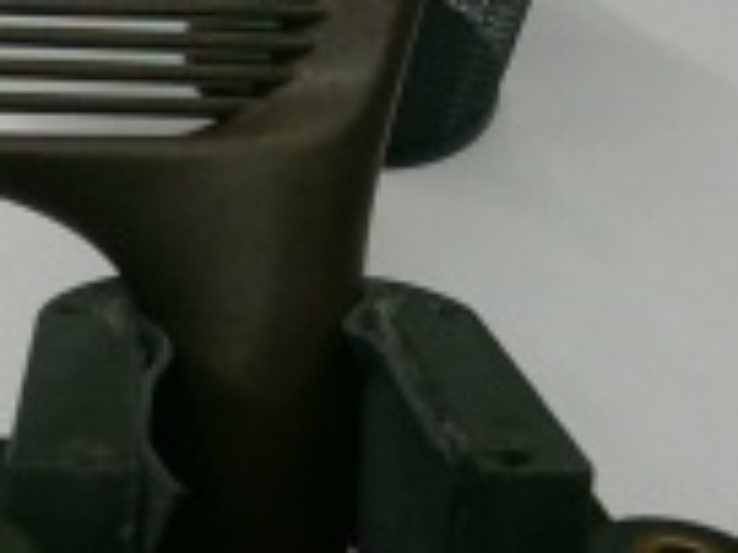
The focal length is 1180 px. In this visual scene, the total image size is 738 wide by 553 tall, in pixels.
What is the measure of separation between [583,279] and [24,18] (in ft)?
0.701

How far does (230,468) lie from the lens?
8.5 centimetres

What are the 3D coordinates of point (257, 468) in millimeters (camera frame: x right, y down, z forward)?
(-8, 14, 85)

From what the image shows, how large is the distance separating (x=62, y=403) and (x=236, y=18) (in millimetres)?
29

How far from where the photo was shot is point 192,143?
80 mm

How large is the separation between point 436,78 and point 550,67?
0.217 ft

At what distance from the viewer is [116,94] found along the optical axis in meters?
0.083

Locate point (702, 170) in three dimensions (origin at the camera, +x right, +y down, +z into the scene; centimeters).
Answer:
(8.2, -2.7, 31.9)

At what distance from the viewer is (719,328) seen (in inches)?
11.00

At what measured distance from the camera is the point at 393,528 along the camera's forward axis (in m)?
0.080

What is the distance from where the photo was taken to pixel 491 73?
29.4 cm

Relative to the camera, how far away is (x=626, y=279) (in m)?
0.284

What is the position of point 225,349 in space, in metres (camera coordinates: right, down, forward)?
(-0.010, 0.005, 0.083)

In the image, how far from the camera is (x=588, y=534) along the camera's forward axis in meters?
0.071

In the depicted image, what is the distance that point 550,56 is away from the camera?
0.342 metres

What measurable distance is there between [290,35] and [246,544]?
0.120ft
